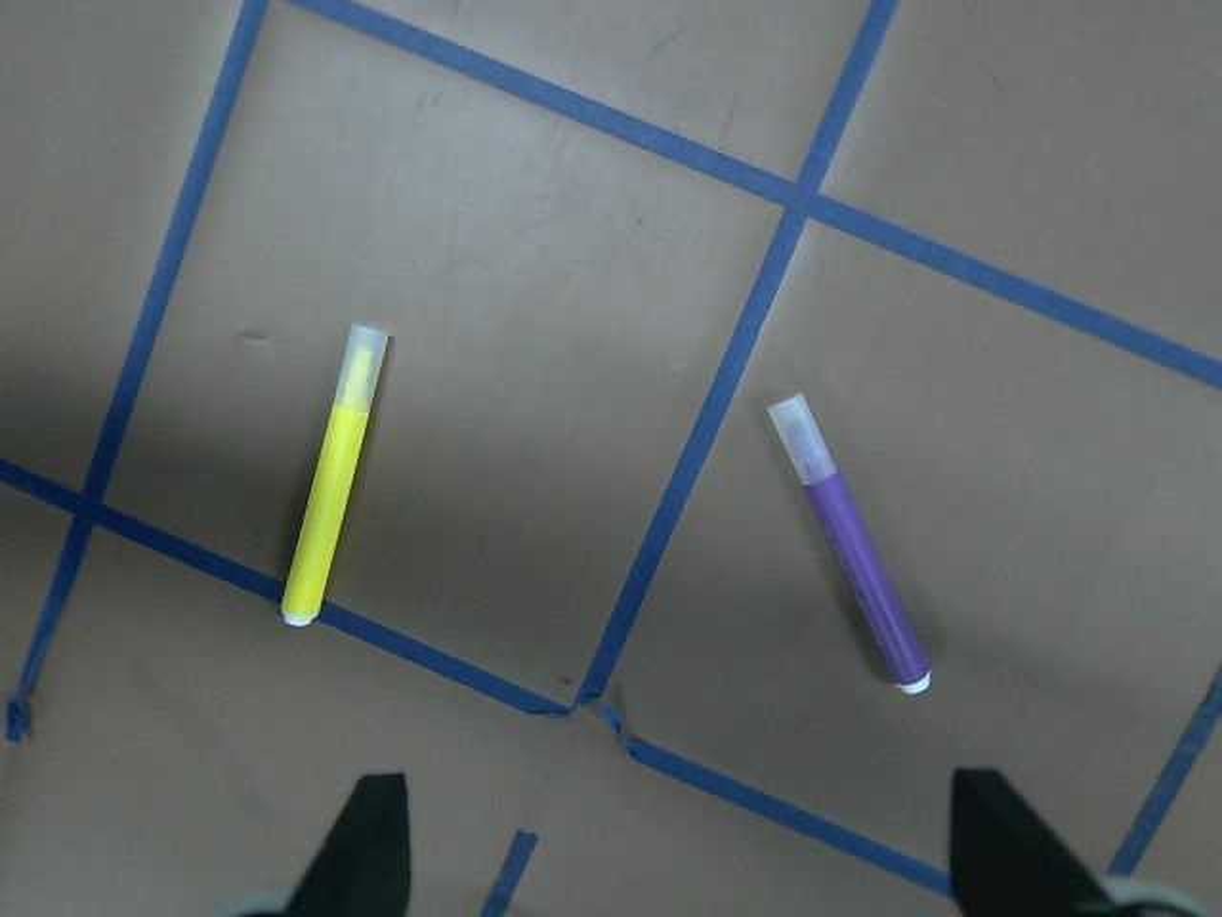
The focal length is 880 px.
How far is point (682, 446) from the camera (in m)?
0.370
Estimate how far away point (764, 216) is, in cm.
35.7
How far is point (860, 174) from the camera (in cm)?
35.2
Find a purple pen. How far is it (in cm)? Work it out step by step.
Location: (825, 486)
Edge pixels: (784, 399), (921, 690)
Apparent size = √((921 - 784)² + (690 - 399)²) = 322 px
Actual size ≈ 13.4 cm
Distance = focal length × actual size / apparent size = 880 × 13.4 / 322 = 36.6 cm
